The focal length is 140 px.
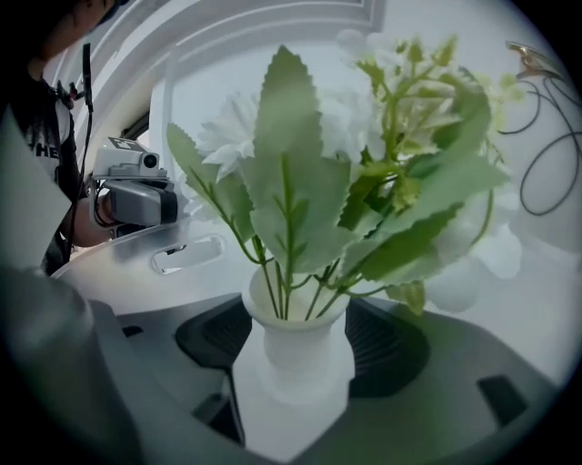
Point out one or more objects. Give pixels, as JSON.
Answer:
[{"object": "small white vase", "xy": [294, 349]}]

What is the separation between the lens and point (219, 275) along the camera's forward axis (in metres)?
0.373

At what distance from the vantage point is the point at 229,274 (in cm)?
37.5

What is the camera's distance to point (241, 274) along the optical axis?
375 mm

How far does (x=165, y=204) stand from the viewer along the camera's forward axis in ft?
0.259

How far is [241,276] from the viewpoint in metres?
0.369
